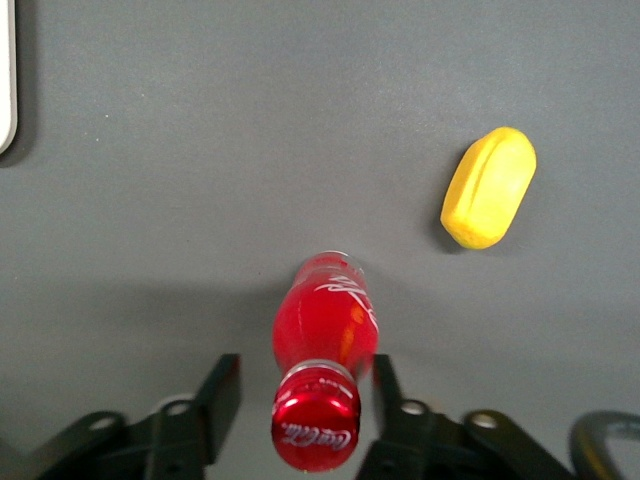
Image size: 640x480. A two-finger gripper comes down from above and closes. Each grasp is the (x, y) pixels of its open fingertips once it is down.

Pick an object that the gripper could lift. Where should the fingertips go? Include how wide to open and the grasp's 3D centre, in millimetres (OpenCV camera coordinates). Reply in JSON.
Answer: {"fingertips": [[436, 170], [527, 199]], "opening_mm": 71, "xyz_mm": [115, -41, 280]}

